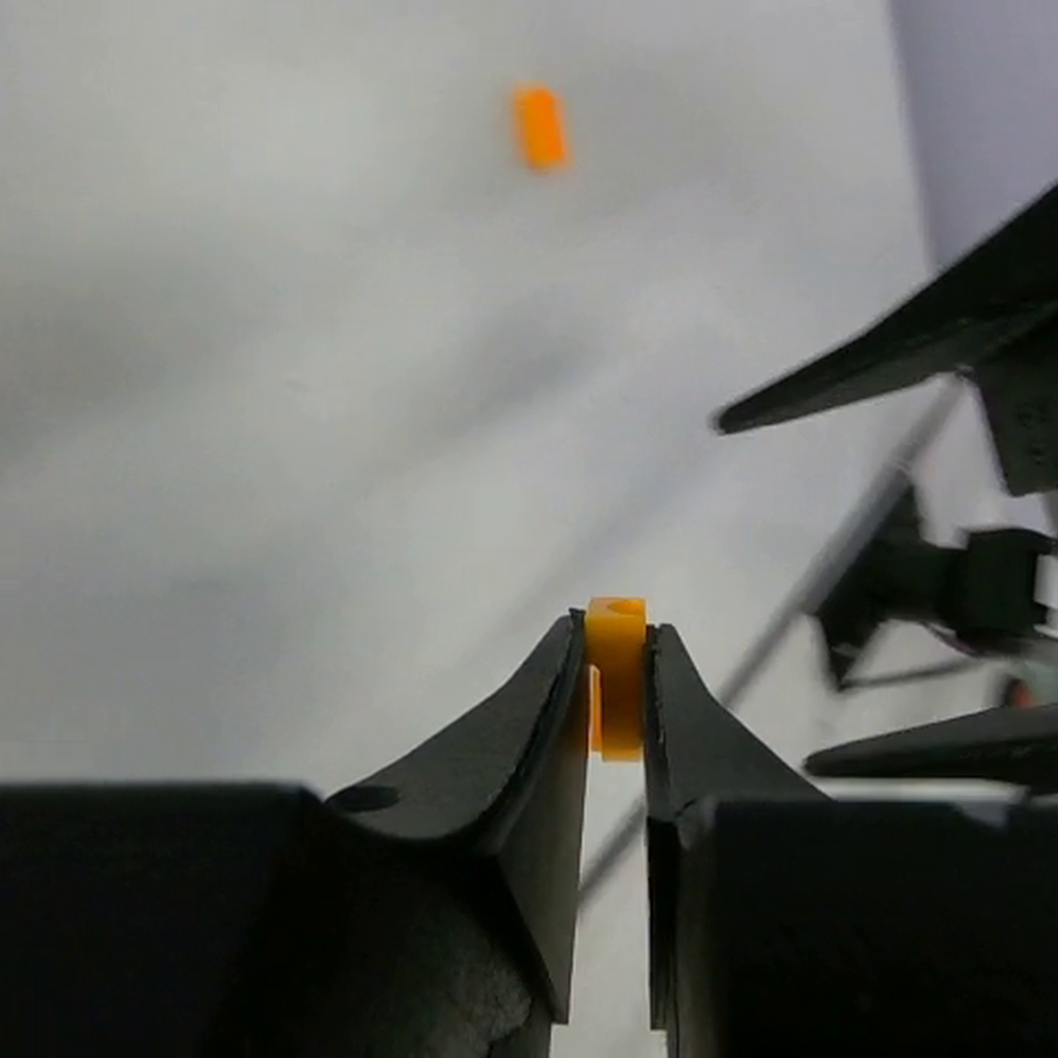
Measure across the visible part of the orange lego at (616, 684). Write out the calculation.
True size ~ 2.8 cm
Endpoints: (616, 598), (616, 761)
Size in the image = 761 - 598 = 163 px
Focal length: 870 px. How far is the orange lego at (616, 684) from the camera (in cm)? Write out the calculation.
Distance from the camera = focal length * true size / size in the image = 870 * 2.8 / 163 = 14.9 cm
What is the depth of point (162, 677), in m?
0.27
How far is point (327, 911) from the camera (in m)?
0.04
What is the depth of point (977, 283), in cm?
18.0
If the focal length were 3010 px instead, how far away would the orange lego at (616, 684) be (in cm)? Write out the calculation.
Distance from the camera = focal length * true size / size in the image = 3010 * 2.8 / 163 = 51.7 cm
